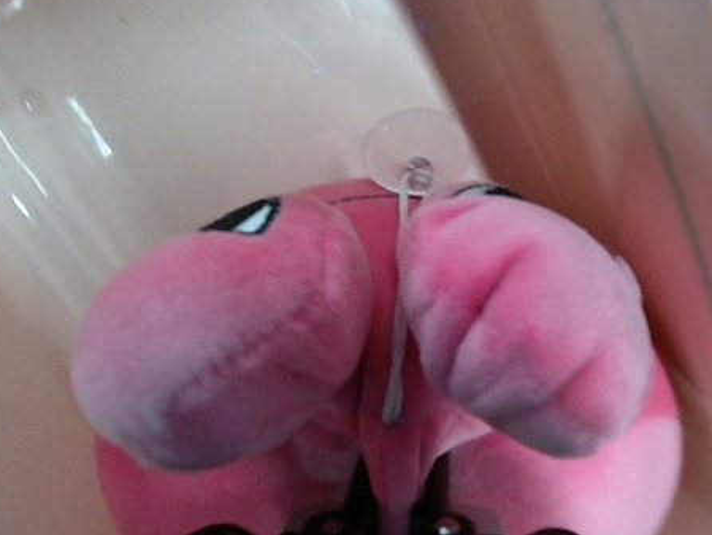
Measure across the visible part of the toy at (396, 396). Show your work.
Actual size ≈ 14.0 cm
Edge pixels: (103, 490), (643, 318)
Size in pixels = √((643 − 103)² + (490 − 318)²) = 567 px
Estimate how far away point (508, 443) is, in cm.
15.7
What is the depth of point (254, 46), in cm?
22.6
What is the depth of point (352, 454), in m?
0.153
